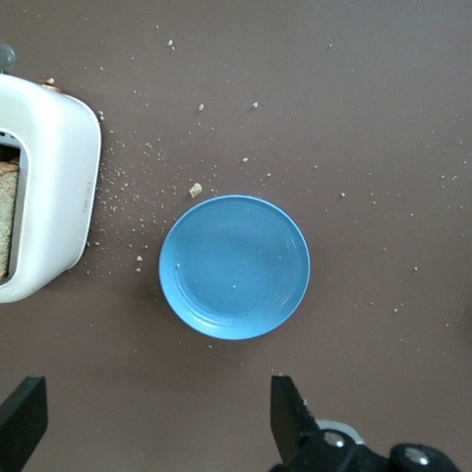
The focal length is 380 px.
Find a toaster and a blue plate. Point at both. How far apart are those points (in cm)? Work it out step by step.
Toaster: at (7, 117), depth ≈ 33.9 cm
Blue plate: at (234, 260), depth ≈ 51.7 cm
Gap across the image ≈ 26.5 cm
Depth gap = 51.7 - 33.9 = 17.8 cm
Straight-line distance = sqrt(gap across the image^2 + depth gap^2) = sqrt(26.5^2 + 17.8^2) = 31.9 cm
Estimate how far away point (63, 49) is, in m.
0.477
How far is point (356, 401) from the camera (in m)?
0.558
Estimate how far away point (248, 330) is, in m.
0.522
